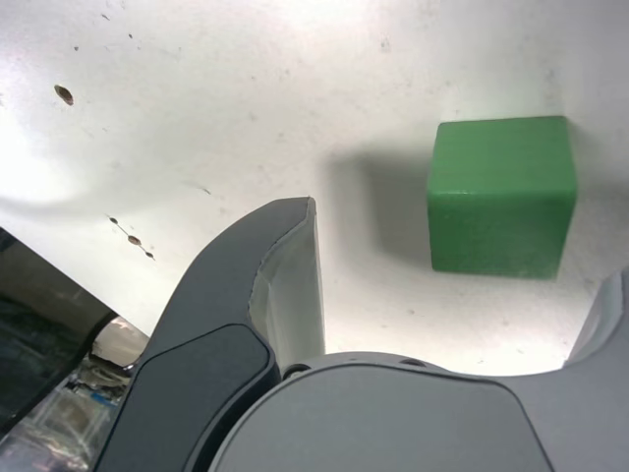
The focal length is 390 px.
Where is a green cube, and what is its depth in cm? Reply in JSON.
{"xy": [501, 196], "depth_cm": 10.6}
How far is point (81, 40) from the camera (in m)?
0.165
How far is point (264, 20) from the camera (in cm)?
13.3
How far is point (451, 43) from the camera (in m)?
0.120
